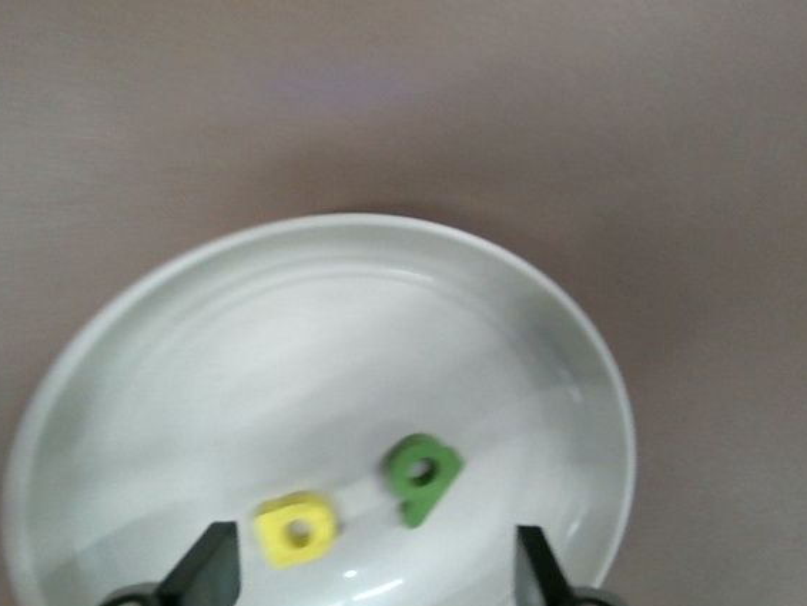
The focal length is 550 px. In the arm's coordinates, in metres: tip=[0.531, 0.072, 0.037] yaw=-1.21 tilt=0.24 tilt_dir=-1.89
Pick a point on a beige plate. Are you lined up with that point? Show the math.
Beige plate: at (129, 371)
Going straight down, the gripper lands at: (366, 481)
Offset right in the image ≈ -0.071 m
Offset up in the image ≈ 0.050 m
Image right, in the arm's axes = (cos(yaw), sin(yaw)) = (cos(-1.21), sin(-1.21)) = (0.353, -0.936)
Image up, in the arm's axes = (-sin(yaw), cos(yaw)) = (0.936, 0.353)
Move = offset right × image right + offset up × image up = -0.071 × (0.353, -0.936) + 0.050 × (0.936, 0.353) = (0.022, 0.084) m
Target = tip + move = (0.531, 0.072) + (0.022, 0.084) = (0.553, 0.156) m
Length of the move = √(0.022² + 0.084²) = 0.087 m
Lined up (within 0.02 m)? 0.087 ≥ 0.02, so no
